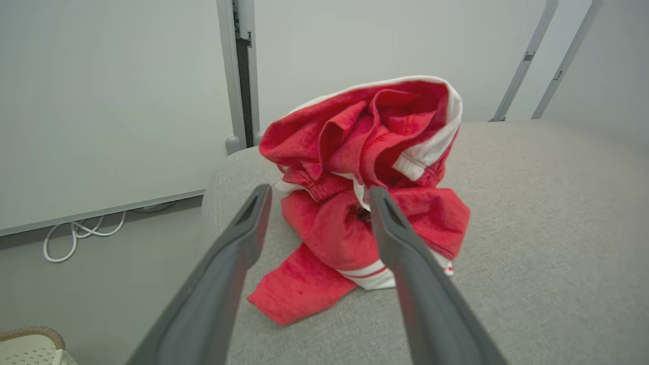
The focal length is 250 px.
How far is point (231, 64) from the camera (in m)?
0.59
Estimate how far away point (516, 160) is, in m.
0.43
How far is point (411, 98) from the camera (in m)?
0.18
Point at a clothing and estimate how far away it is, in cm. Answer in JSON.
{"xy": [365, 152], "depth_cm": 16.1}
